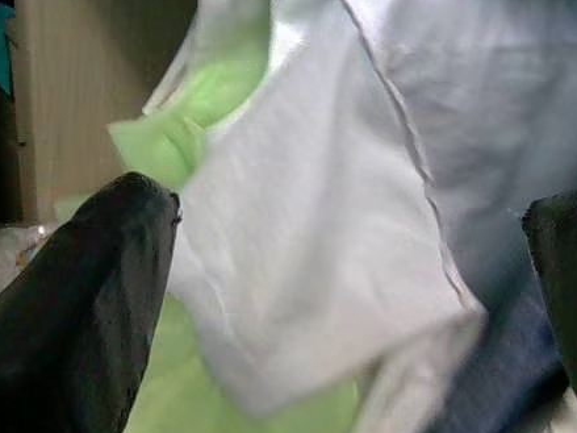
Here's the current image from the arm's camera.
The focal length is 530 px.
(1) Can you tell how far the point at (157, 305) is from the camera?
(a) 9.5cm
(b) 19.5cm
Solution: a
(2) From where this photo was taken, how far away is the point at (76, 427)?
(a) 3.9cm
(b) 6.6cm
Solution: b
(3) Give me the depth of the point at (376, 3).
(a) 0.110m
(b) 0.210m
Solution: b
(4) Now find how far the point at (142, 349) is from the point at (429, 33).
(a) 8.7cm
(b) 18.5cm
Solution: b
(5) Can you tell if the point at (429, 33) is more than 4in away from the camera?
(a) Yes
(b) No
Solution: a
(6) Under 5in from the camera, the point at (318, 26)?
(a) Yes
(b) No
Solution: b
